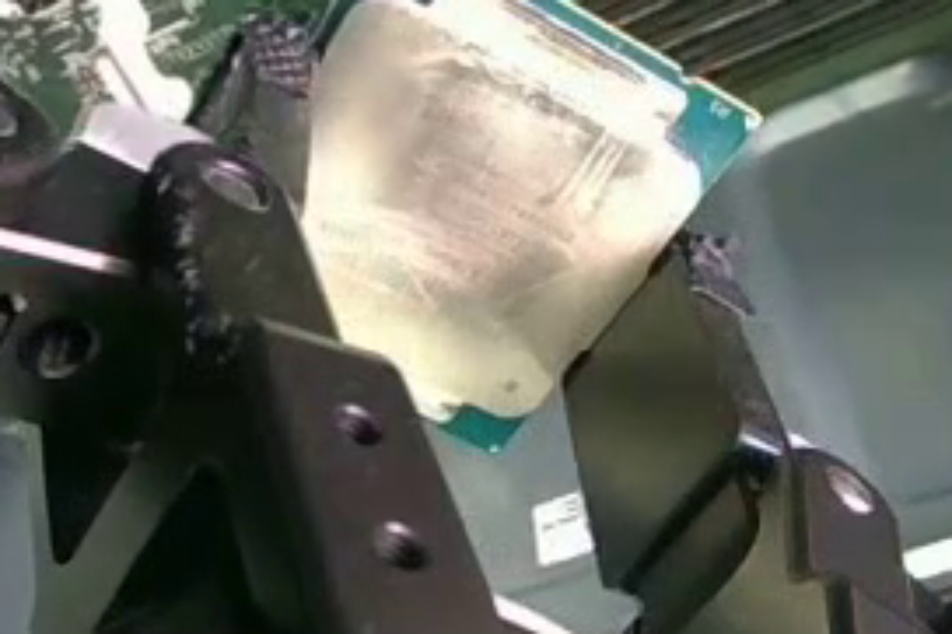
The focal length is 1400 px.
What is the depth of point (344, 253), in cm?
14.8
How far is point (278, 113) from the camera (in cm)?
13.3
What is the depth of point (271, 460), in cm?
8.1
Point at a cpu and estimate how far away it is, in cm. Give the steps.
Location: (502, 187)
Edges: (312, 96), (630, 287)
Apparent size = √((630 - 312)² + (287 - 96)²) = 371 px
True size ≈ 4.0 cm
Depth = focal length · true size / apparent size = 1400 · 4.0 / 371 = 15.1 cm
